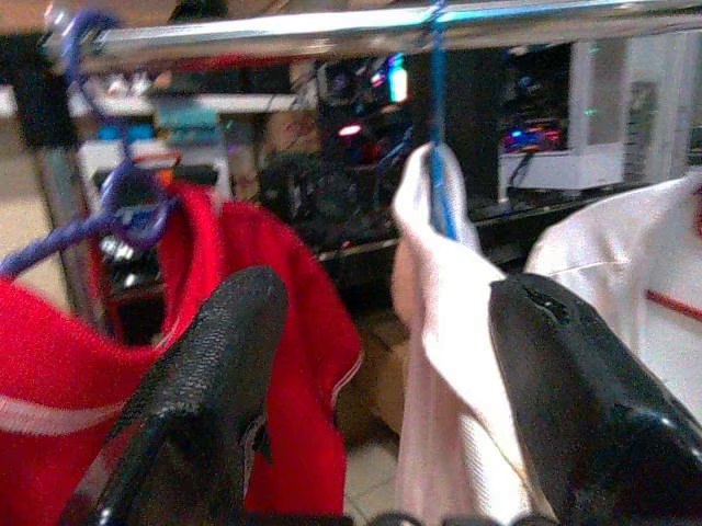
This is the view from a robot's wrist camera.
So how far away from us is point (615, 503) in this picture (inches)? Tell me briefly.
I'd estimate 2.4 in.
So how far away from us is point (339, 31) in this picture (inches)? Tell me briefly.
I'd estimate 8.4 in.
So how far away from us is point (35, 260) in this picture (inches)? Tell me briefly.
I'd estimate 7.8 in.
